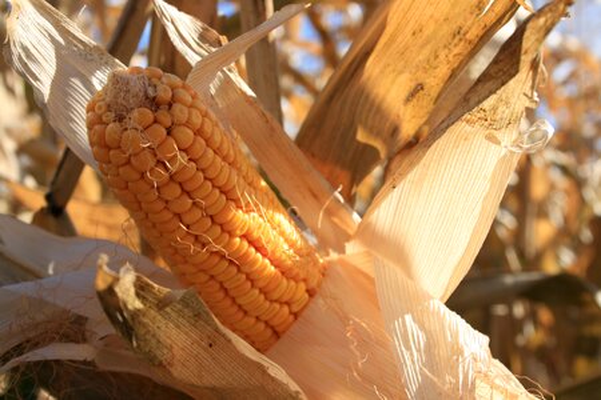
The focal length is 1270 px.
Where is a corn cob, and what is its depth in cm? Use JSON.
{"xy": [202, 203], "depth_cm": 55.7}
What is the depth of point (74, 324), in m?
0.62
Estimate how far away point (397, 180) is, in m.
0.59
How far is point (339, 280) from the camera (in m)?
0.62
